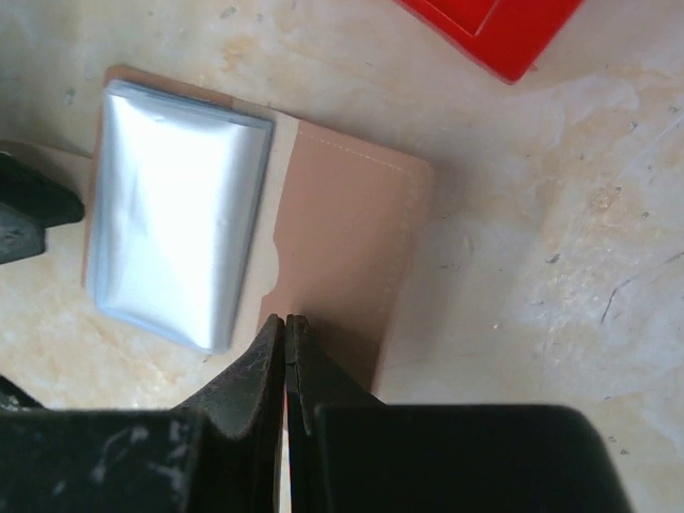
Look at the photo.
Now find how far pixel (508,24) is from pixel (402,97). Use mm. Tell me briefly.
~51 mm
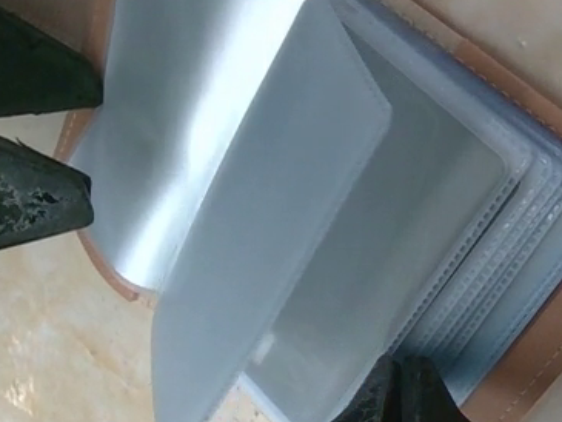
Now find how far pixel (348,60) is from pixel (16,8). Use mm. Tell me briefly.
~110 mm
